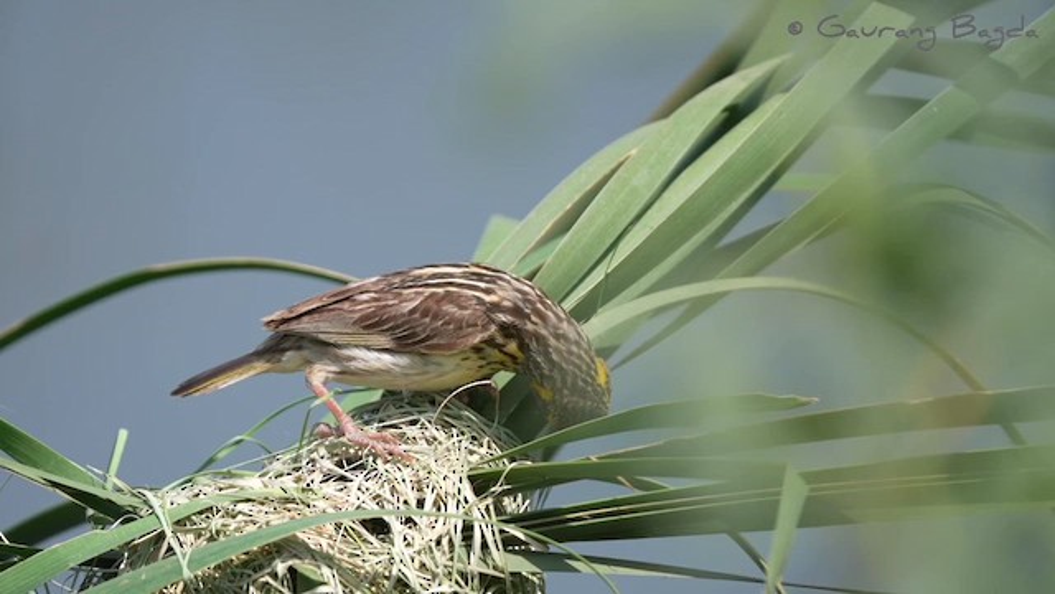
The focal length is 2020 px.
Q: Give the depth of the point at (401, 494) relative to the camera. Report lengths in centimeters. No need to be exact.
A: About 54 centimeters from the camera.
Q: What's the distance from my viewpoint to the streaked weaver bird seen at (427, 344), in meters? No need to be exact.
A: The depth is 0.61 meters.
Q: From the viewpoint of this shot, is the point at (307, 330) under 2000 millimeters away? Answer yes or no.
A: yes
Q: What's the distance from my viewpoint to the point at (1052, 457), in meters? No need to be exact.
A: Its depth is about 0.29 meters.
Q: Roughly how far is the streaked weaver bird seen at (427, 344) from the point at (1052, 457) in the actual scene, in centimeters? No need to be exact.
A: Approximately 33 centimeters.
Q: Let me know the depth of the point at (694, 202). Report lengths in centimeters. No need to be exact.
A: It's 56 centimeters away.
